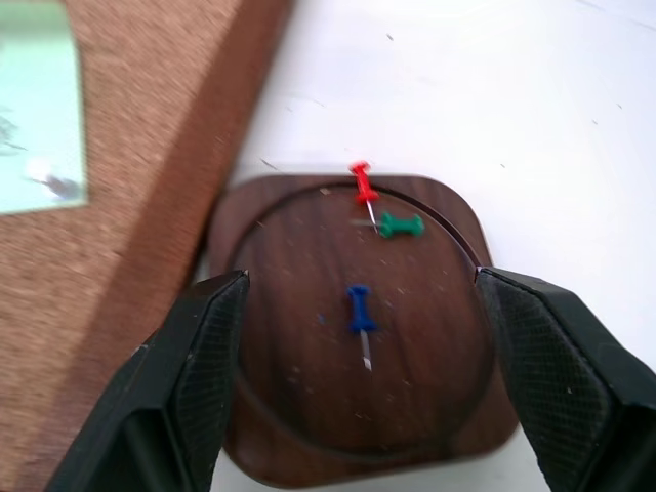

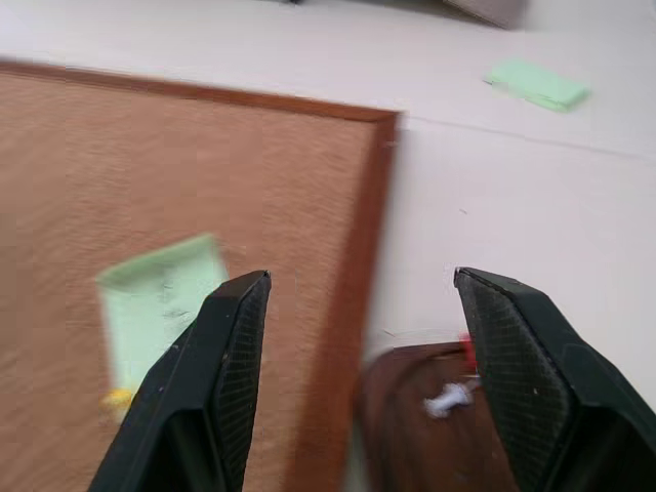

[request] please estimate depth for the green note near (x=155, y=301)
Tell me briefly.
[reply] Maybe 17 cm.
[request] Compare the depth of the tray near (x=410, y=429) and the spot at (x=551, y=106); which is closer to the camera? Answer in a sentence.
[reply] The tray near (x=410, y=429) is nearer.
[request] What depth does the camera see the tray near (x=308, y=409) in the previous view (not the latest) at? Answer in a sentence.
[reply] The depth is 11 cm.
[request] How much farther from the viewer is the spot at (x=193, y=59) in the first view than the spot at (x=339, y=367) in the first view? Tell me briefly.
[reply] Around 3 cm, I think.
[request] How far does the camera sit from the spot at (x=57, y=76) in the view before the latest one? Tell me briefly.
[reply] Close to 13 cm.
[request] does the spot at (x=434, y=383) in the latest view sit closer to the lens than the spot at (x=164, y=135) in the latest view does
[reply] Yes.
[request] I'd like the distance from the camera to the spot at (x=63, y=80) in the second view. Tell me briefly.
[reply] 30 cm, roughly.
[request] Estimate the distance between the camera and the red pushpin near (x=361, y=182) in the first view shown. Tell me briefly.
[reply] 15 cm or so.
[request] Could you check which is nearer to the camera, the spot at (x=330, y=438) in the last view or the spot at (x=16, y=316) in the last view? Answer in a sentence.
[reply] The spot at (x=330, y=438) in the last view is nearer the lens.
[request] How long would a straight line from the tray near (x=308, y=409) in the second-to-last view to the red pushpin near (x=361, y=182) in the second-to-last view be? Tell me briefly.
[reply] Just about 8 cm.
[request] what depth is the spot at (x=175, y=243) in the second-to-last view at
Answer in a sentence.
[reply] It's 12 cm away.
